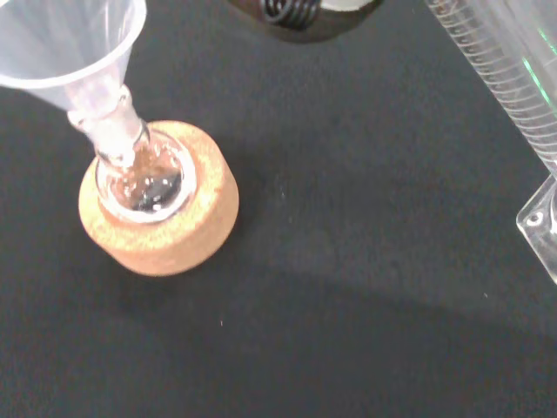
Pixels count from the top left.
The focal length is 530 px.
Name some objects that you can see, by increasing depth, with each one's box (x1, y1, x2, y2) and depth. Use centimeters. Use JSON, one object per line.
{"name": "clear plastic graduated cylinder", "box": [0, 0, 196, 223], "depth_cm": 21.5}
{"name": "cork ring stand", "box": [78, 121, 239, 277], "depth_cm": 26.0}

